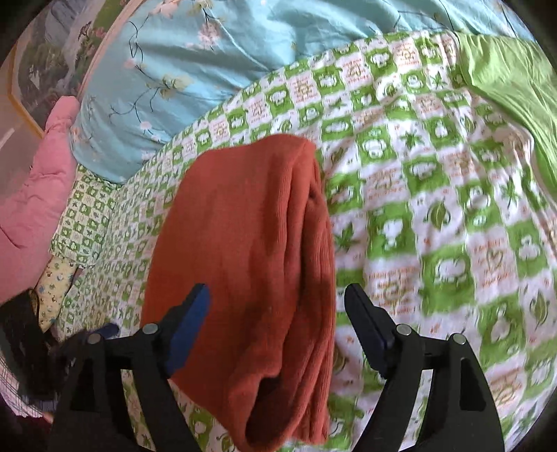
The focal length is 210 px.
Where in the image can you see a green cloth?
[511,69]

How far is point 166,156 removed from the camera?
0.409 metres

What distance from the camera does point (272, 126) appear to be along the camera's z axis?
285 mm

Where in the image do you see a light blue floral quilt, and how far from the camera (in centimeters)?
(209,62), 26.1 centimeters

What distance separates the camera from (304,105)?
261mm

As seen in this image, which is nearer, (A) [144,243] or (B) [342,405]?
(B) [342,405]

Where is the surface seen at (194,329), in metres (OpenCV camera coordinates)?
(-0.038, 0.047, 0.087)

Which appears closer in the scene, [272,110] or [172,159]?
[272,110]

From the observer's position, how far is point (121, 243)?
17.67 inches

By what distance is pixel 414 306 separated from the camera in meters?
0.110

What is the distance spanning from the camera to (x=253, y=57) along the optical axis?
24.6 cm

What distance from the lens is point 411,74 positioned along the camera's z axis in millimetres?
179

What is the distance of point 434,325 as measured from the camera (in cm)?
9.5

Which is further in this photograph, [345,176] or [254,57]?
[254,57]

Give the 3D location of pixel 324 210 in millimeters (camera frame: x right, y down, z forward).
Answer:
(36, -14, 158)

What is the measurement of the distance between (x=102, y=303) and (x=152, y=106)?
472 mm

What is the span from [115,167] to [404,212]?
29.12 inches

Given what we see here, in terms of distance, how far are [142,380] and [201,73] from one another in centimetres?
40.9

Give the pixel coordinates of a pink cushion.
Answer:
(31,194)

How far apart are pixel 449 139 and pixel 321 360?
219 mm
